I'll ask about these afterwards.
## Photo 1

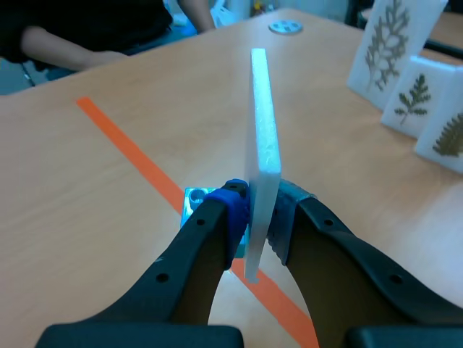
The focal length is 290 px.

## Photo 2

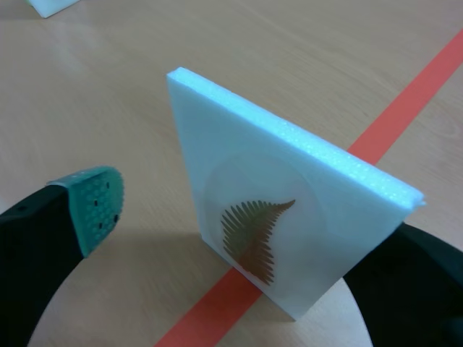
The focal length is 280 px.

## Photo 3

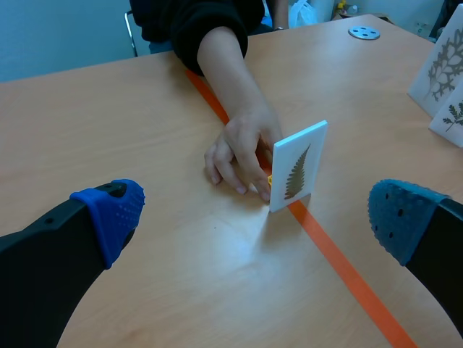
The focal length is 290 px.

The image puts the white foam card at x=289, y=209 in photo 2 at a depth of 3 inches.
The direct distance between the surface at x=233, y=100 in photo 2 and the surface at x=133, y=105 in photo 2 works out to 7 inches.
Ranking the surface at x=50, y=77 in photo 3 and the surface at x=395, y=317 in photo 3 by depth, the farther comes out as the surface at x=50, y=77 in photo 3.
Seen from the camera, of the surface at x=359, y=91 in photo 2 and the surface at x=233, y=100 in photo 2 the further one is the surface at x=359, y=91 in photo 2.
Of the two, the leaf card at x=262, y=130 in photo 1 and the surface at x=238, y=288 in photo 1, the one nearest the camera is the leaf card at x=262, y=130 in photo 1.
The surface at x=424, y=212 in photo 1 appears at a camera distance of 11 inches.
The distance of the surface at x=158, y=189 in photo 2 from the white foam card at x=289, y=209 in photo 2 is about 5 inches.
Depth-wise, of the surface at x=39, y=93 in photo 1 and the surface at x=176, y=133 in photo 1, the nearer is the surface at x=176, y=133 in photo 1.
